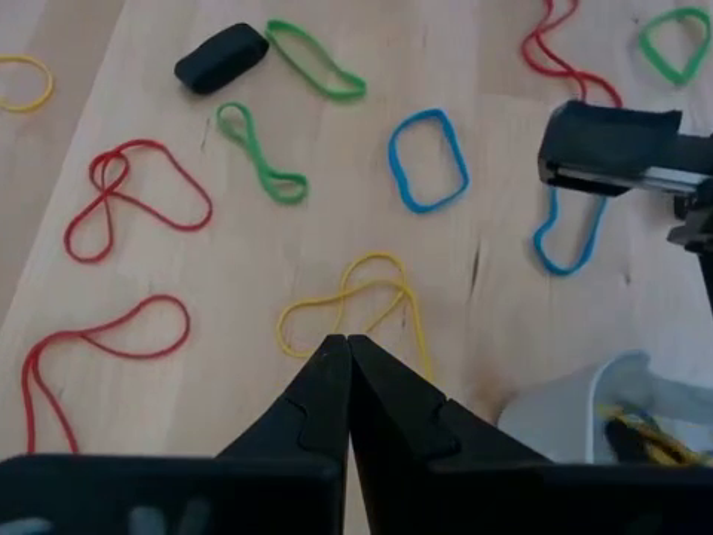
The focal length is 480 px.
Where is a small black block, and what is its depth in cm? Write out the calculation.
Position in the image: (228, 54)
Edge pixels: (208, 38), (235, 78)
Span in pixels = √((235 − 208)² + (78 − 38)²) = 48 px
Real span ≈ 2.7 cm
Distance = focal length × real span ÷ span in pixels = 480 × 2.7 ÷ 48 = 27.0 cm
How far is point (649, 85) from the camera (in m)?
0.316
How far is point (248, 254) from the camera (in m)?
0.259
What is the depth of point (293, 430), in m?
0.063
